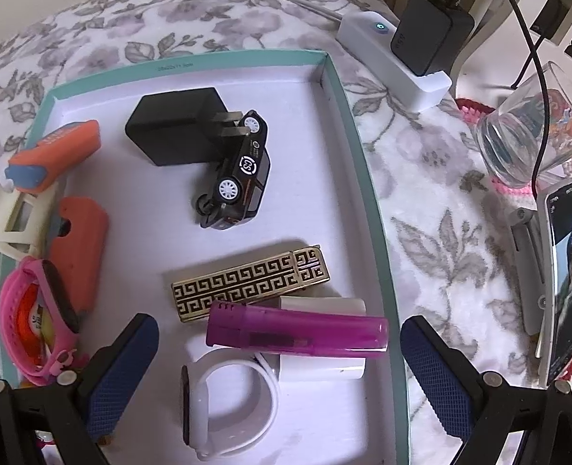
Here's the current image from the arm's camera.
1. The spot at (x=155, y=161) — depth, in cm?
16.6 centimeters
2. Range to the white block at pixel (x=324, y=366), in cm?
12.3 centimeters
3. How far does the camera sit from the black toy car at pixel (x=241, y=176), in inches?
5.7 inches
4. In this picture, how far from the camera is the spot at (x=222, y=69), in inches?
7.5 inches
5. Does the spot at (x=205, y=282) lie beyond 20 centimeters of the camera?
no
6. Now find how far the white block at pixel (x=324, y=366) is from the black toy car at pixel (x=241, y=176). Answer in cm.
10.0 centimeters
